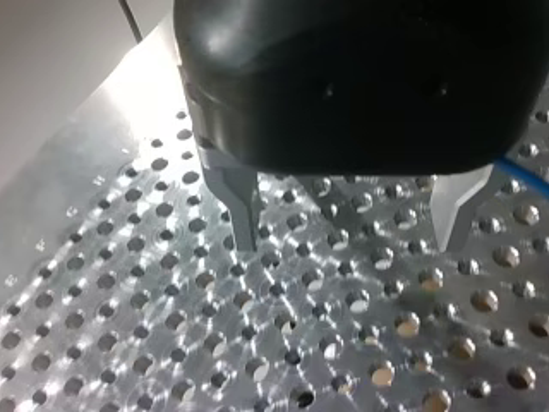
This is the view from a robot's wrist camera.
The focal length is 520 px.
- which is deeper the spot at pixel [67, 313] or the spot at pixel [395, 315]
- the spot at pixel [67, 313]
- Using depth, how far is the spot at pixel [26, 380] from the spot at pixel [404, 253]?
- About 15.7 centimeters.
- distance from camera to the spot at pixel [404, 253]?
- Close to 19.8 centimeters.
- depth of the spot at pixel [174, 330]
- Somewhere near 20.7 centimeters.
